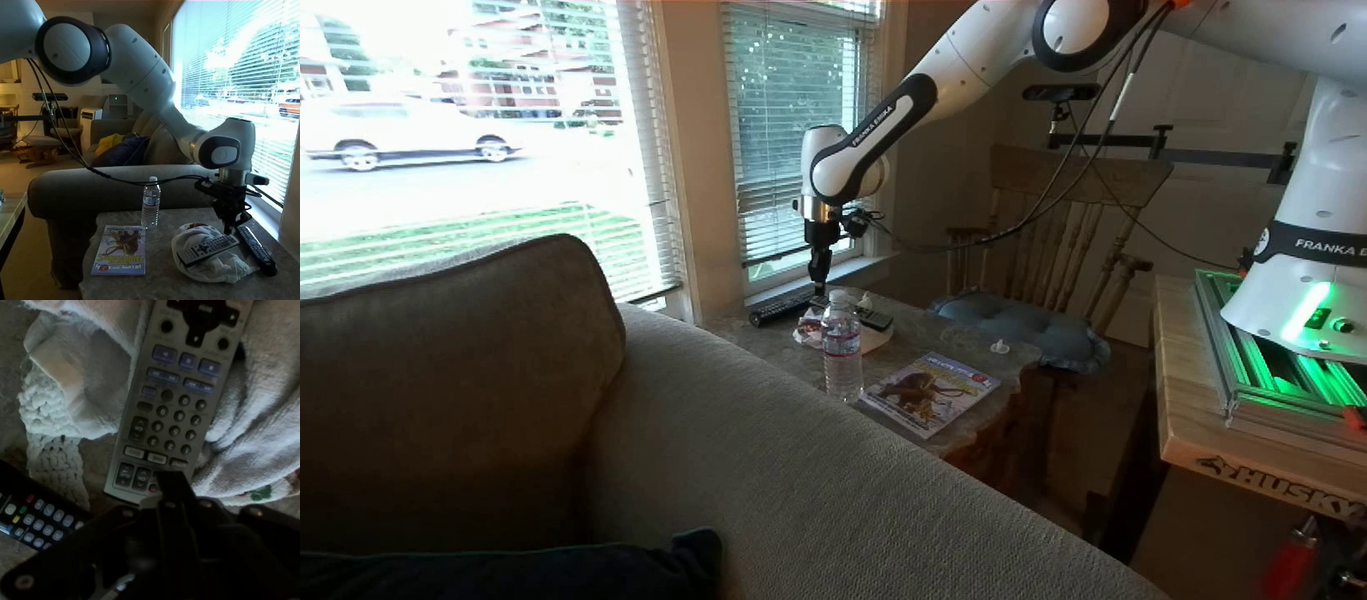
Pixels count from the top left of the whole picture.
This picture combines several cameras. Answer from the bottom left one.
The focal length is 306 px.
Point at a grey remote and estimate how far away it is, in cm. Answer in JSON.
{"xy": [175, 395], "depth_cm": 16.7}
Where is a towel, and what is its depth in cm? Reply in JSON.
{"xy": [282, 404], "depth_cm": 17.4}
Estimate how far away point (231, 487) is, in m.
0.205
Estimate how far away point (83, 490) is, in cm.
25.2
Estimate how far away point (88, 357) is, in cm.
18.1
